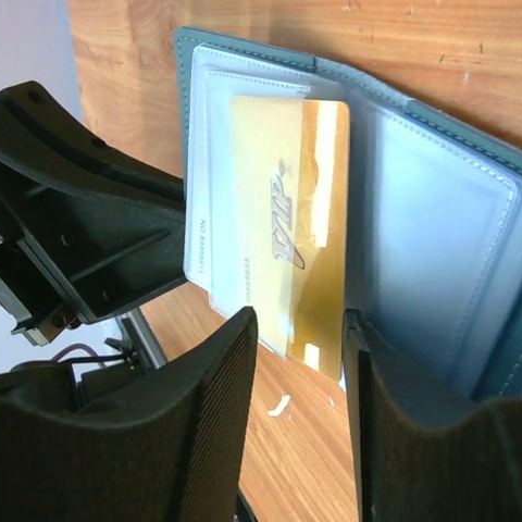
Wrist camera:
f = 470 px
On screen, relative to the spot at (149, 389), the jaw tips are higher.
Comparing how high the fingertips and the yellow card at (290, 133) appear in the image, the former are lower.
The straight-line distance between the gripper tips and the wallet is 6.7 centimetres.
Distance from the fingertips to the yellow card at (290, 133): 5.8 centimetres.
